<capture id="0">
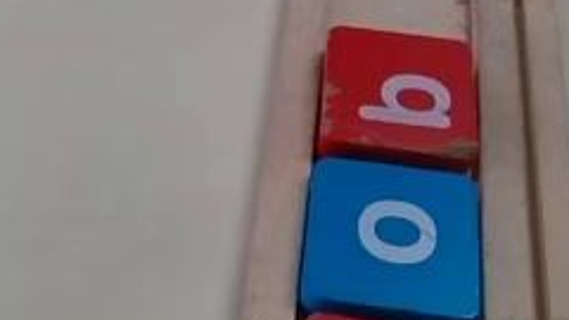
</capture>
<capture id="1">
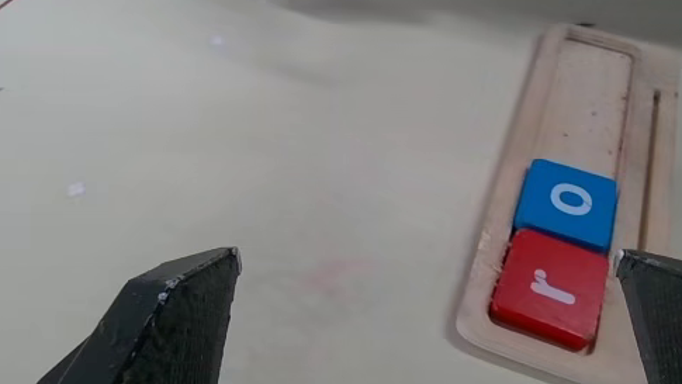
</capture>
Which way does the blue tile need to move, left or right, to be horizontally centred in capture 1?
Left.

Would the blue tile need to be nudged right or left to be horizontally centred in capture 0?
Left.

